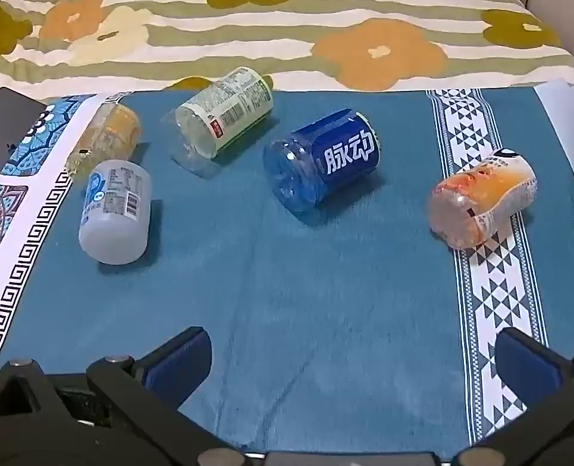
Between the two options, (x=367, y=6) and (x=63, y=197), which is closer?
(x=63, y=197)

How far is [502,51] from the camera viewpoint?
831mm

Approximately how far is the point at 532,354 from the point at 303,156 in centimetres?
27.2

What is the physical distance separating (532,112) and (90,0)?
1309 mm

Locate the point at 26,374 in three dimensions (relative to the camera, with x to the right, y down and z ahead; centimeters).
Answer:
(-5.5, 2.9, 7.8)

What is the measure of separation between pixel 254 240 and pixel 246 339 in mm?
91

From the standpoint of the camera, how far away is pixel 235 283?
35.5cm

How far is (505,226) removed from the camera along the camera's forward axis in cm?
36.1

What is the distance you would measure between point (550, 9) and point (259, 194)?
1255mm

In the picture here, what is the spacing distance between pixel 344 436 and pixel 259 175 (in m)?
0.252

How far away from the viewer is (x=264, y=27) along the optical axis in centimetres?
96.8

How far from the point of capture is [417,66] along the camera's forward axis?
0.832 m

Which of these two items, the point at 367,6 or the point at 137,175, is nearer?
the point at 137,175

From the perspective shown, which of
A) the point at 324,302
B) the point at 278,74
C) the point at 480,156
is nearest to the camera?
the point at 324,302

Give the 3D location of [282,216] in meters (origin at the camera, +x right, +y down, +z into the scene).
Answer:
(-0.004, -0.014, 0.392)

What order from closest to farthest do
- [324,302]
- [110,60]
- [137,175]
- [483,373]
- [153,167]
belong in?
1. [483,373]
2. [324,302]
3. [137,175]
4. [153,167]
5. [110,60]

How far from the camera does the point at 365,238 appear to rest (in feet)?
1.211

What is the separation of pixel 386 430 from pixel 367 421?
0.014 m

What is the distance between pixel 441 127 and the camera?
448mm

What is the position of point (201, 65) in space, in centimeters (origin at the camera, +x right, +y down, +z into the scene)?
(-19.2, -36.0, 90.4)

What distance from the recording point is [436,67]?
0.823m

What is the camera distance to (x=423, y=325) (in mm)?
316

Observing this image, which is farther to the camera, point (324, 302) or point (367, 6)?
point (367, 6)
